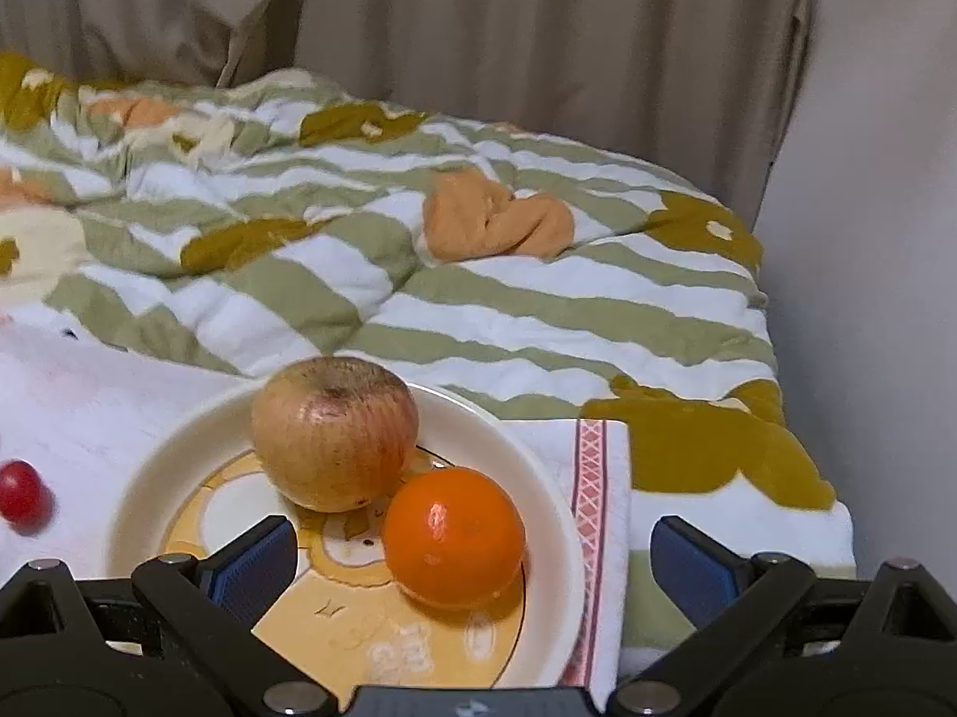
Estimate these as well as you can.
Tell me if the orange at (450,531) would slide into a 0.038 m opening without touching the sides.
no
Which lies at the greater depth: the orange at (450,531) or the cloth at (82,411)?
the cloth
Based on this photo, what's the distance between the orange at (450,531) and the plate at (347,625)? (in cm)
approx. 6.2 cm
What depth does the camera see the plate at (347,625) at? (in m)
approx. 0.233 m
